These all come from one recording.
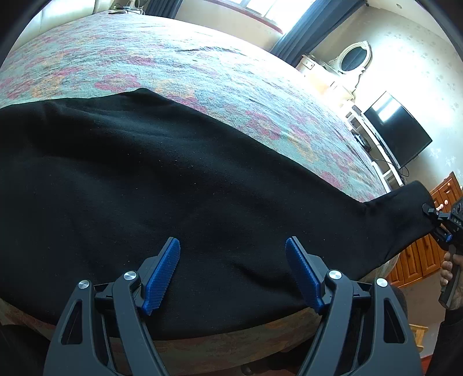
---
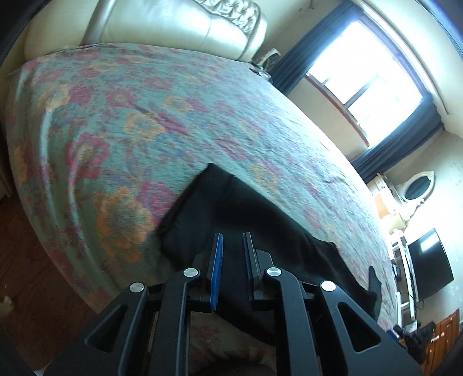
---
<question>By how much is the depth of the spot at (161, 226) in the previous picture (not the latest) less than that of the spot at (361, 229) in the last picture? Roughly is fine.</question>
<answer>50 centimetres</answer>
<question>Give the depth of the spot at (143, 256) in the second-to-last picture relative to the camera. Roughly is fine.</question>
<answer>~10 centimetres</answer>
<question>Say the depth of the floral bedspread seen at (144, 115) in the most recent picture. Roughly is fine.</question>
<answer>~26 centimetres</answer>
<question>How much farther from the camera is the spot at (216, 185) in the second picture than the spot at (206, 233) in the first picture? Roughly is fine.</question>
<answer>9 centimetres</answer>
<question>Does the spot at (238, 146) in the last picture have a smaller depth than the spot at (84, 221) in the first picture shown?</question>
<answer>No</answer>
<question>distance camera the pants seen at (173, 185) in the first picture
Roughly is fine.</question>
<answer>~13 centimetres</answer>
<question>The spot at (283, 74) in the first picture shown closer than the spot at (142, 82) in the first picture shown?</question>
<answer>No</answer>
